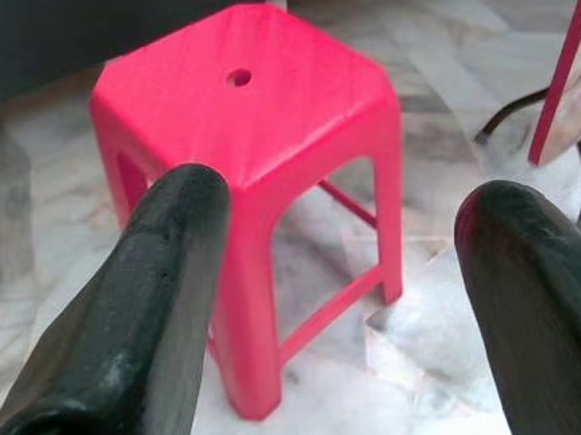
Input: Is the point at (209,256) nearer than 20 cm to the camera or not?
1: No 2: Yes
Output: 2: Yes
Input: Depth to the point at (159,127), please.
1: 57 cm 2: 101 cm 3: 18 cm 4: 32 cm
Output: 1: 57 cm
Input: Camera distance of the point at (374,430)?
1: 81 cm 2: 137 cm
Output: 1: 81 cm
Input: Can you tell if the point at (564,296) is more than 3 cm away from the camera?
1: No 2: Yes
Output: 2: Yes
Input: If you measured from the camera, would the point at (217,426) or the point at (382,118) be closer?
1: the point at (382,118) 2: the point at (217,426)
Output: 1: the point at (382,118)
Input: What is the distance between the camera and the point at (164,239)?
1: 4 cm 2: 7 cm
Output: 2: 7 cm
